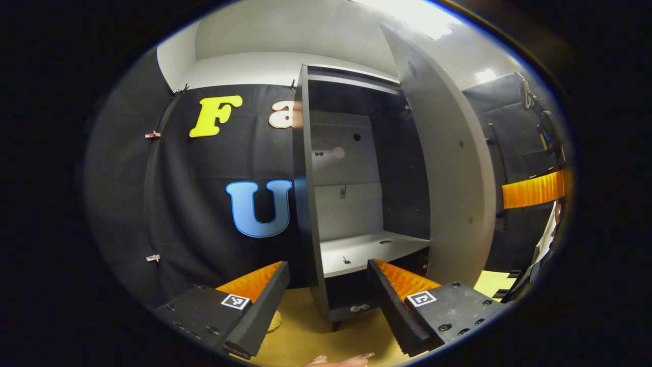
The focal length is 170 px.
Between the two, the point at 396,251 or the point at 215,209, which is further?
the point at 215,209

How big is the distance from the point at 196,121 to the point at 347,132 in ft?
2.593

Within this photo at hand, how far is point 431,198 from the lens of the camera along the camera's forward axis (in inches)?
15.96

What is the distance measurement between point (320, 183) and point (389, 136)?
344mm

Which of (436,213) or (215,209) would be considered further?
(215,209)

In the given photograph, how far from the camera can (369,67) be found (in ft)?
4.658

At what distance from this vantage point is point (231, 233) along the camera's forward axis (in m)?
0.628

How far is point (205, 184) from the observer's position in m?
0.608

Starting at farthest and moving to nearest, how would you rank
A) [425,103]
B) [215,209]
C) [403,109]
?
[215,209], [403,109], [425,103]

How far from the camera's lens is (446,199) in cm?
35.0

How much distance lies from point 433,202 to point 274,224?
2.108 feet

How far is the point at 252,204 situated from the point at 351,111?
63.6 cm

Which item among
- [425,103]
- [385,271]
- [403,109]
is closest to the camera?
[385,271]

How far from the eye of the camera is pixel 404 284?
8.3 cm

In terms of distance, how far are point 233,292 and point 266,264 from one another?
71.8 centimetres

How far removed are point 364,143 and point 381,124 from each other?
12.3 centimetres

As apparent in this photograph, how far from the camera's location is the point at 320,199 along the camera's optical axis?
1.989ft

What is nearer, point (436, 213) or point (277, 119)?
point (436, 213)

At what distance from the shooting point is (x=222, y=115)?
66.3 centimetres

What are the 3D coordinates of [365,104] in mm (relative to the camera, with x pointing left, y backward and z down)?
(-159, -555, -361)

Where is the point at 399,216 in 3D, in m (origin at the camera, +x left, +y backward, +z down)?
(-0.285, -0.567, 0.133)

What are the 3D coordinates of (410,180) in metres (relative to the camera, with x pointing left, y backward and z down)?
(-0.291, -0.500, -0.019)

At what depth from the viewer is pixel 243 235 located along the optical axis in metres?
0.647
